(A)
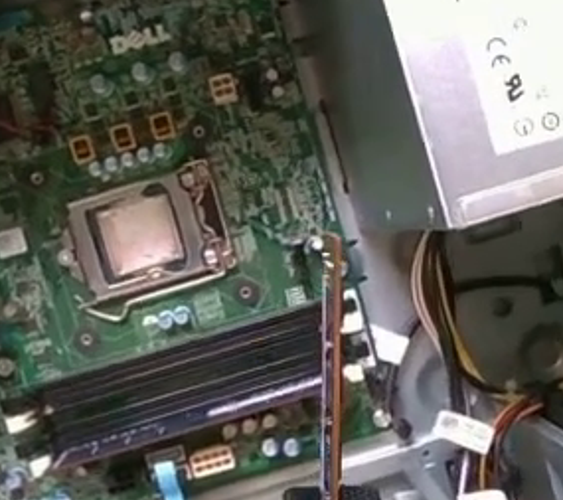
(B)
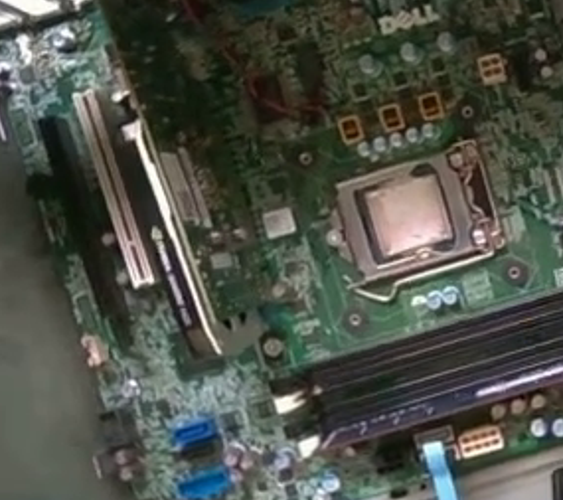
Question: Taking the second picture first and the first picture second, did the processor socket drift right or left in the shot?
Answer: left

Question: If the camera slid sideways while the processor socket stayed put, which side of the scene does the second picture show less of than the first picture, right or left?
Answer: right

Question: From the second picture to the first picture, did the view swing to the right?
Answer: yes

